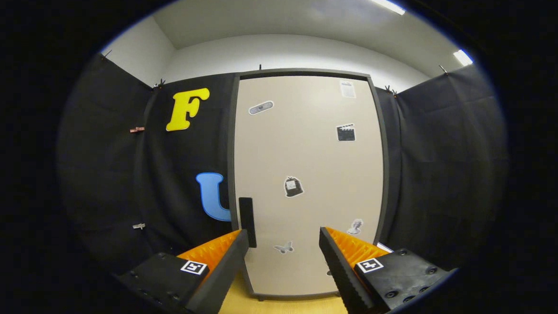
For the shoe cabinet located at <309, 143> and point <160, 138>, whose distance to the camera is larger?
I'd go with point <160, 138>.
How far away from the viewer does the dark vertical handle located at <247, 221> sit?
The depth is 13.0 inches.
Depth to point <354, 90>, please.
Somewhere near 13.5 inches.
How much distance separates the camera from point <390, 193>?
Estimated at 30.0 inches.
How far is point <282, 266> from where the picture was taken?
12.6 inches or so.
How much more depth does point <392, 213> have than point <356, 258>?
26.4 inches more distance.
